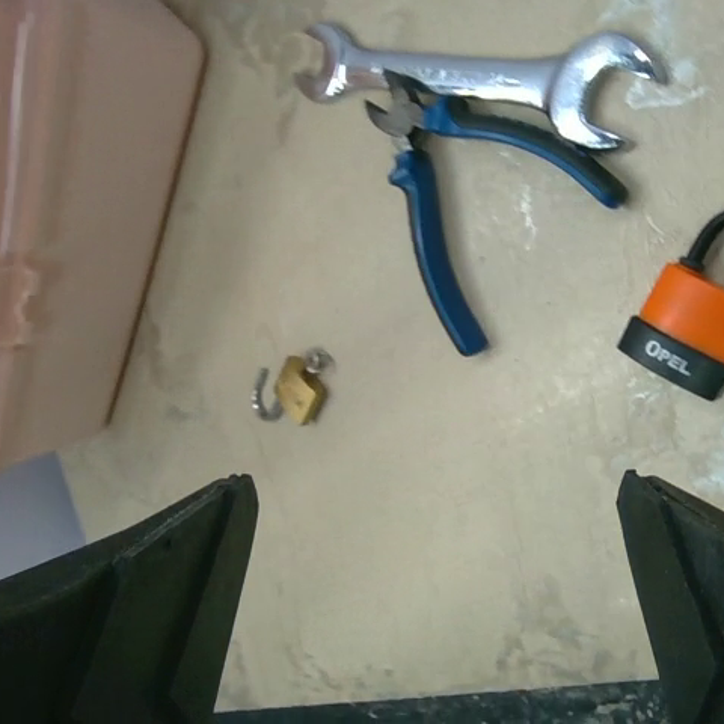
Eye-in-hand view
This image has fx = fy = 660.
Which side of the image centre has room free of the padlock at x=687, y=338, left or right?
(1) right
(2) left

2

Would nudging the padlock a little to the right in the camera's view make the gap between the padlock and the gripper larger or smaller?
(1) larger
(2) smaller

1

